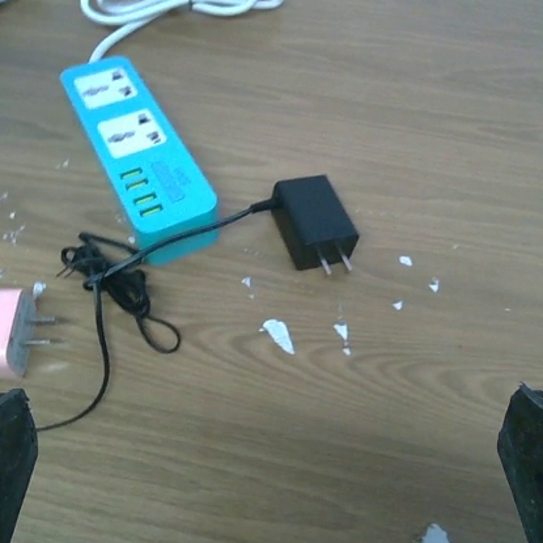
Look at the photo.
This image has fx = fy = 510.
Tell me where the teal power strip is, measured from the fingertips: x, y, z in millimetres, camera axes x right, y down, z forward. -> (-58, -64, 192)
Roughly where is the black plug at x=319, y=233 relative to the camera, in millimetres? Use x right, y down, z forward for the axes and give x, y, z. -> (29, -9, 281)
